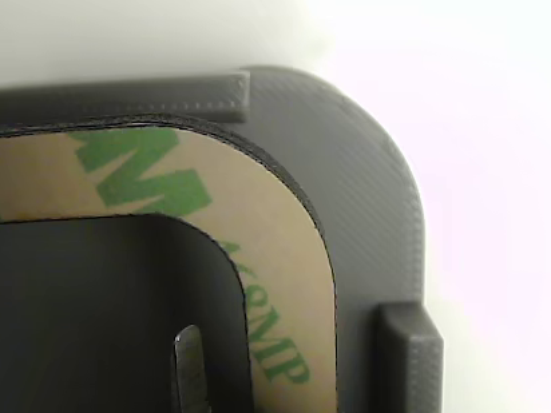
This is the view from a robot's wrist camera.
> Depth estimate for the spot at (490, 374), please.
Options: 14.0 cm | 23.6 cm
23.6 cm
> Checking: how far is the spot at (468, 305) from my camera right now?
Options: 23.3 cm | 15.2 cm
23.3 cm
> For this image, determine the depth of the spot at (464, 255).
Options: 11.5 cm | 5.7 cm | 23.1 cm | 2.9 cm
23.1 cm
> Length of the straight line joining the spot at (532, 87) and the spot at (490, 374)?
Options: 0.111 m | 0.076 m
0.076 m
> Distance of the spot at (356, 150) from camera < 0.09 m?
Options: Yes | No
No
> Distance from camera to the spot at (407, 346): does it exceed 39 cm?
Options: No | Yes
No
